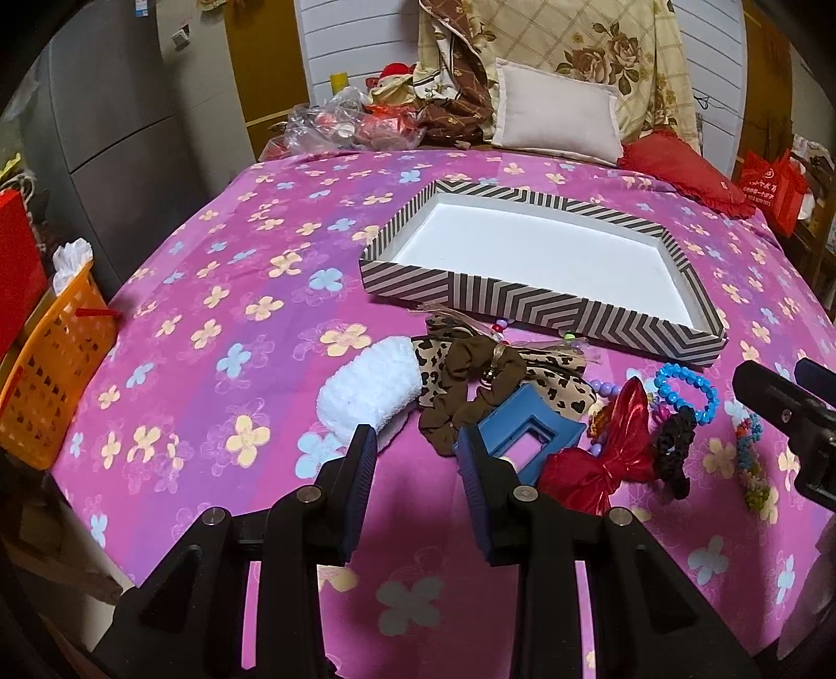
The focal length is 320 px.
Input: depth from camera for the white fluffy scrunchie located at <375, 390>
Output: 7.2 inches.
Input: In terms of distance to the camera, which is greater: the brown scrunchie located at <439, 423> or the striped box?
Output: The striped box.
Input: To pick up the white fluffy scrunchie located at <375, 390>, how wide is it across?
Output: 2.8 inches.
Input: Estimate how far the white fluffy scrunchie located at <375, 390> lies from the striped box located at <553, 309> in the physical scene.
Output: 5.6 inches.
